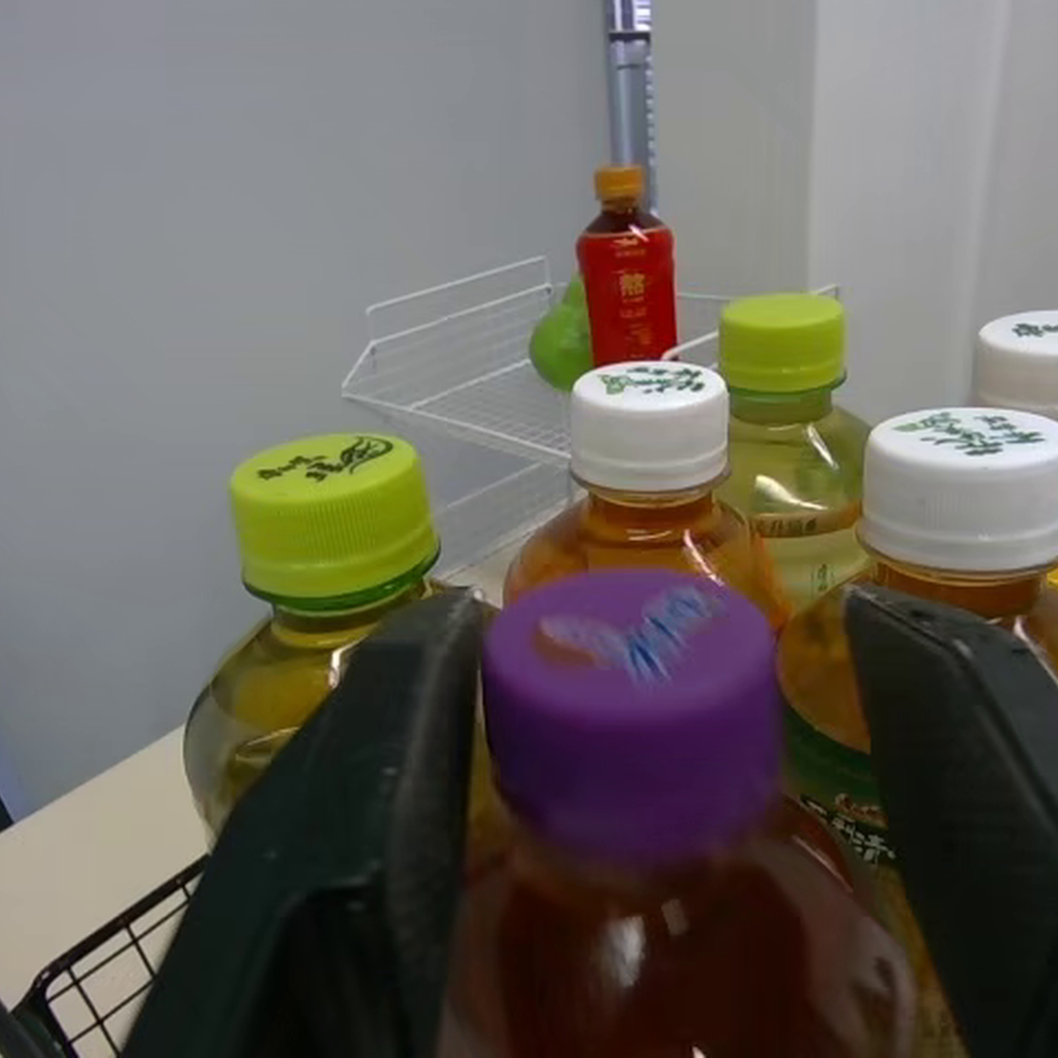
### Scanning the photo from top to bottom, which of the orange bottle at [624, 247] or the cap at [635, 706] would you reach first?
the orange bottle

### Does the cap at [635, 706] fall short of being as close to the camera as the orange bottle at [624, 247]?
no

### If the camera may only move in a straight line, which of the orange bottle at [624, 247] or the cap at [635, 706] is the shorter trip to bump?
the cap

